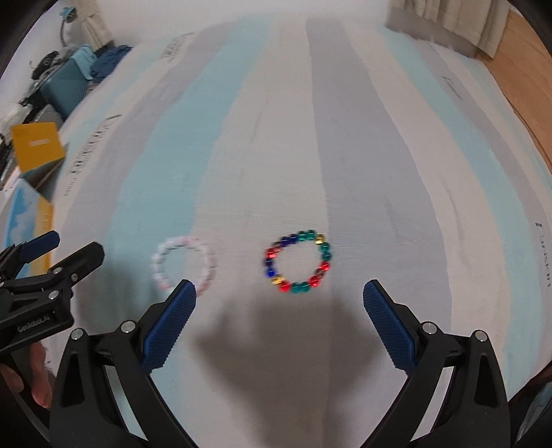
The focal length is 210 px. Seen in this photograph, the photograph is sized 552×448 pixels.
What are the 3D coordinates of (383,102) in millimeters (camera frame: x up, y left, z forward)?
(241, -200, 337)

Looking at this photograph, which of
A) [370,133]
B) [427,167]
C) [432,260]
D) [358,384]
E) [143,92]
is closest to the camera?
[358,384]

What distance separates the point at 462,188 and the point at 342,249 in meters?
0.239

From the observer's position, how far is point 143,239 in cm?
21.9

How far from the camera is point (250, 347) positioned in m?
0.172

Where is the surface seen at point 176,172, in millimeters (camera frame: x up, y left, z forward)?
(73, 147, 264)

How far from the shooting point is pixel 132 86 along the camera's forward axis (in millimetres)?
453

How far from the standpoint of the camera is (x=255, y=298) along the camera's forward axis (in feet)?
0.627

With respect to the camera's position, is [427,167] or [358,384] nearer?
[358,384]

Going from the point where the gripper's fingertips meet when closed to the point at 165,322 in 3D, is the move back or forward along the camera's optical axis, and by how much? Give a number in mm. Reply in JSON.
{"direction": "back", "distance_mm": 56}

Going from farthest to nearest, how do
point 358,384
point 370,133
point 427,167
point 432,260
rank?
point 370,133
point 427,167
point 432,260
point 358,384

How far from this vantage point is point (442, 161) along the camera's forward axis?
10.46 inches

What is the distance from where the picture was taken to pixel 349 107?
1.066ft

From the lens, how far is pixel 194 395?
0.149 metres

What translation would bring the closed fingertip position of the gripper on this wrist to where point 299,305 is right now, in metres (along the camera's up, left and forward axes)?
(-0.038, -0.015, 0.059)

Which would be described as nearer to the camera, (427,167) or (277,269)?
(277,269)

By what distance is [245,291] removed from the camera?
194 millimetres

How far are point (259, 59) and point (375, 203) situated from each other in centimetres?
49.0

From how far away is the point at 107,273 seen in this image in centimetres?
20.0

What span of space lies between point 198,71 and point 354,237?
1.847ft

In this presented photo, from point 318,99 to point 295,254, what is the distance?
0.295 meters

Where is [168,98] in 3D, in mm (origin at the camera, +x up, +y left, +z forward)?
(291, 262, 375)

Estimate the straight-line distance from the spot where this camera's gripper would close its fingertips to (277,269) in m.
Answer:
0.074

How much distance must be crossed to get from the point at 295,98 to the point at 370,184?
0.221 m

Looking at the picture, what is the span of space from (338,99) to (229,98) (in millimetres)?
207

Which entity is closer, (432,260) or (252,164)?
(432,260)

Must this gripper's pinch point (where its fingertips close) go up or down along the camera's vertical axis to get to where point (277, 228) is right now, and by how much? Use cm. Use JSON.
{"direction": "up", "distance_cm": 3.3}
